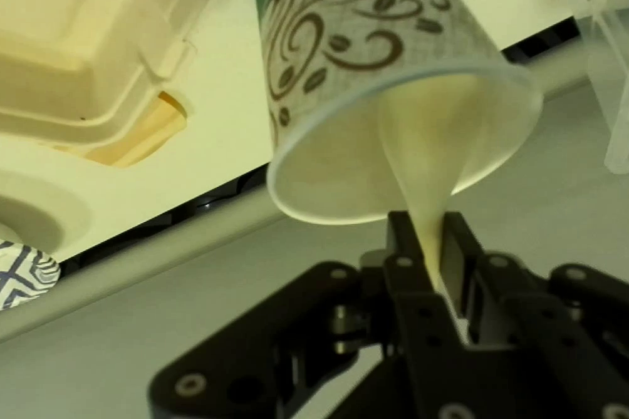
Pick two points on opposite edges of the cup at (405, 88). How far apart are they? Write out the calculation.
Real size ≈ 7.7 cm
Edge pixels: (268, 98), (531, 80)
Size in the image = √((531 − 268)² + (98 − 80)²) = 264 px
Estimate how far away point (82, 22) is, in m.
0.21
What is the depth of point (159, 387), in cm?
8.0
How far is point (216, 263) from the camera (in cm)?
44.9
